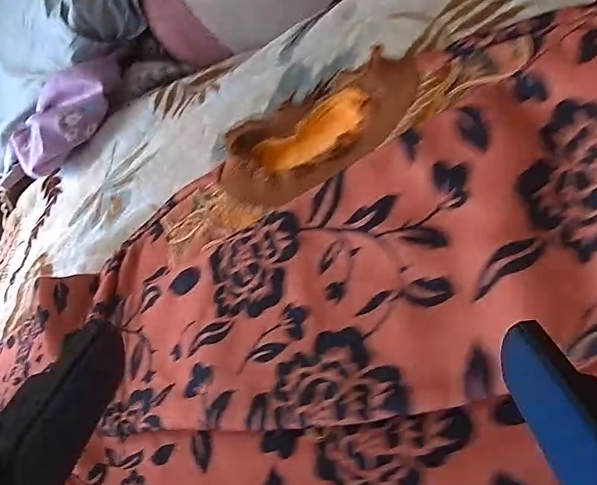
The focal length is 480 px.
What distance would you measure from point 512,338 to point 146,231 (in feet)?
1.178

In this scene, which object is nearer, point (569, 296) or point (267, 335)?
point (569, 296)

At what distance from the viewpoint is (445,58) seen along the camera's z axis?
0.262 metres

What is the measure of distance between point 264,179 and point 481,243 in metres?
0.176

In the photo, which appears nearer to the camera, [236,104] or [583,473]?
[583,473]

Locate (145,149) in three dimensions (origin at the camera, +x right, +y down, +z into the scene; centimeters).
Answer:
(-18.3, -10.7, 53.9)

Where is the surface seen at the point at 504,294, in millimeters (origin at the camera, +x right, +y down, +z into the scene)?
(81, 22, 175)

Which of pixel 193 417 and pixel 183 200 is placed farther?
pixel 183 200

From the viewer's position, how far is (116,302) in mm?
387

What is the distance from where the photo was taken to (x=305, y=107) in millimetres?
335

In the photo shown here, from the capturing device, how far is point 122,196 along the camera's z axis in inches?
20.46

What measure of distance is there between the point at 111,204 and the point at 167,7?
0.249m

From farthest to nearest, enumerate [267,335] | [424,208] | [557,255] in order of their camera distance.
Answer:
[267,335], [424,208], [557,255]

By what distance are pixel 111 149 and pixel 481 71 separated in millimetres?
497

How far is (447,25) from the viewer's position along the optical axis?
0.961ft

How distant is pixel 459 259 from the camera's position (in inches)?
7.73

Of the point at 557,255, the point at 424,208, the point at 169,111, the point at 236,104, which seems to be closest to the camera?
the point at 557,255

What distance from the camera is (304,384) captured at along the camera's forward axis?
221 millimetres

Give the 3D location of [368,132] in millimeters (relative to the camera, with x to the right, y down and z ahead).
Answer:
(43, -67, 282)

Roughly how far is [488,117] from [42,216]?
0.707 metres

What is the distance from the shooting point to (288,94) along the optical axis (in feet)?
1.290

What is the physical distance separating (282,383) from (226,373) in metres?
0.043

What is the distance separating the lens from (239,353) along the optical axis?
25.9 cm
